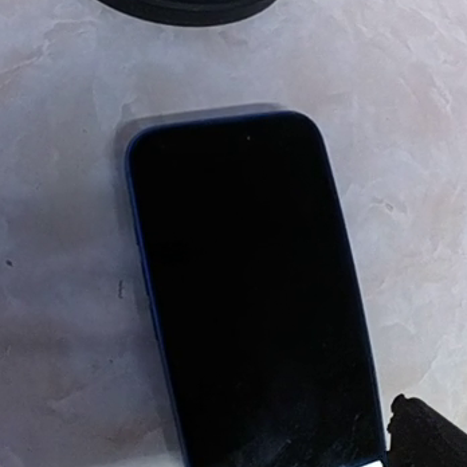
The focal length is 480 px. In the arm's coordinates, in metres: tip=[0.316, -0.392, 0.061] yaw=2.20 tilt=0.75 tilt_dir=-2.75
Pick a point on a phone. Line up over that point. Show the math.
Phone: at (250, 273)
Going straight down, the gripper lands at: (154, 401)
Offset right in the picture ≈ 0.031 m
Offset up in the picture ≈ 0.041 m
Picture right, in the arm's axes = (cos(yaw), sin(yaw)) = (cos(2.20), sin(2.20)) = (-0.589, 0.808)
Picture up, in the arm's axes = (-sin(yaw), cos(yaw)) = (-0.808, -0.589)
Move = offset right × picture right + offset up × picture up = 0.031 × (-0.589, 0.808) + 0.041 × (-0.808, -0.589) = (-0.051, 0.001) m
Target = tip + move = (0.316, -0.392) + (-0.051, 0.001) = (0.265, -0.391) m
Length of the move = √((-0.051)² + 0.001²) = 0.051 m
Lined up already (within 0.02 m)? 0.051 ≥ 0.02, so no
